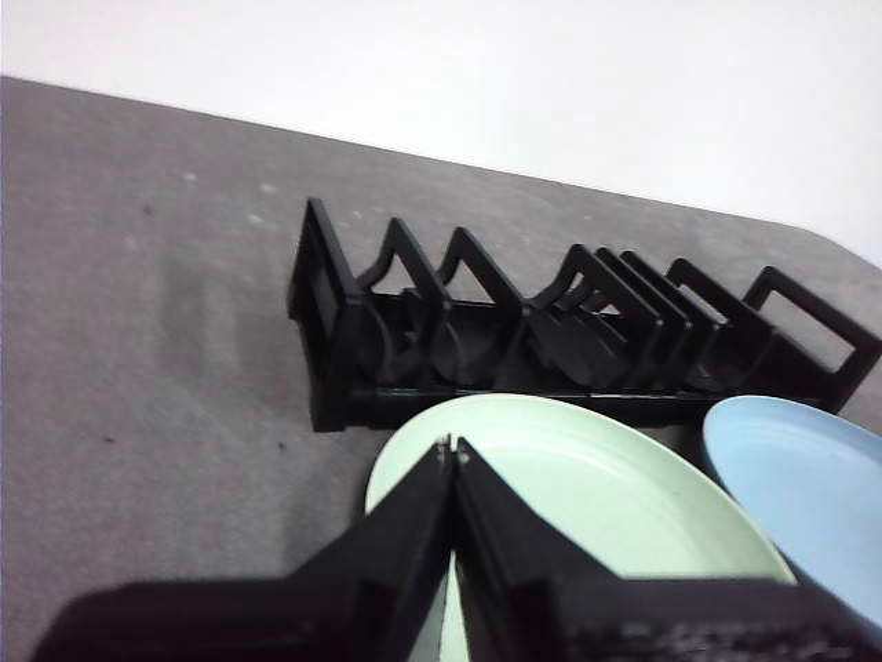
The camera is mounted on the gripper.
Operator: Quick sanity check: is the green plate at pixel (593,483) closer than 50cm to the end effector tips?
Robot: yes
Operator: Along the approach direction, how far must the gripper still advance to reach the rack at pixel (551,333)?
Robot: 29.9cm
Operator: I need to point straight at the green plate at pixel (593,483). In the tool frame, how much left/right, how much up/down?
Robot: right by 7.8cm / down by 12.8cm
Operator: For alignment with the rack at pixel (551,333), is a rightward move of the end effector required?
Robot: yes
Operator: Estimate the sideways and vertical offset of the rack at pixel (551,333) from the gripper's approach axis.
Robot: right by 7.1cm / down by 8.4cm
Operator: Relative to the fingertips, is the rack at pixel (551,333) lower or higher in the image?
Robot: higher
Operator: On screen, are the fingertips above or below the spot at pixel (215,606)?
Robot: above
